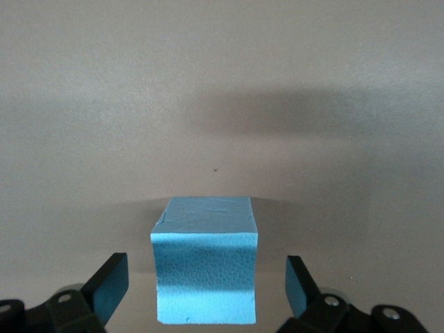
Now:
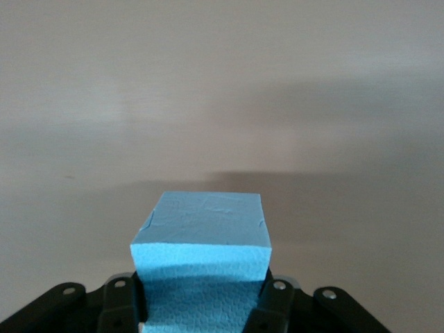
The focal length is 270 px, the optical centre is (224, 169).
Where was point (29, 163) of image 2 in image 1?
[176, 154]
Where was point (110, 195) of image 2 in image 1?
[270, 202]
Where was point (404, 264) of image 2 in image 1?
out of view
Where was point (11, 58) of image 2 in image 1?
[184, 23]
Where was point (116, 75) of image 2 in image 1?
[311, 61]
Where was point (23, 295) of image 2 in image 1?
[133, 309]
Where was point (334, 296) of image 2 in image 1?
on the gripper
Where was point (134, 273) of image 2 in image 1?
on the gripper
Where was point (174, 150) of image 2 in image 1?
[359, 157]
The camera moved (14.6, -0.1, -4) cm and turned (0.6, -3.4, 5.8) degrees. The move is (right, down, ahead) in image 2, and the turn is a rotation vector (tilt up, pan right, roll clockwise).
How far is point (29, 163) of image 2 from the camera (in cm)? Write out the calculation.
Same point in image 1: (176, 154)
Lens distortion: small
With the camera's turn undone = (176, 154) rotated by (-0.6, 3.4, -5.8) degrees = (191, 161)
Disparity in x = 191 − 29 = 162 px
Pixels from centre = 191 − 224 = -33 px
Depth = (focal length × move right − pixels from centre × move ahead) ÷ disparity = (270 × 14.6 − (-33) × (-4)) ÷ 162 = (3942 − 132) ÷ 162 = 3810 ÷ 162 = 23.5 cm
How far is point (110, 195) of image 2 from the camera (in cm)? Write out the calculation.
Same point in image 1: (270, 202)
Lens distortion: small
With the camera's turn undone = (270, 202) rotated by (-0.6, 3.4, -5.8) degrees = (290, 200)
Disparity in x = 290 − 110 = 180 px
Pixels from centre = 290 − 224 = 66 px
Depth = (focal length × move right − pixels from centre × move ahead) ÷ disparity = (270 × 14.6 − 66 × (-4)) ÷ 180 = (3942 − (-264)) ÷ 180 = 4206 ÷ 180 = 23.4 cm
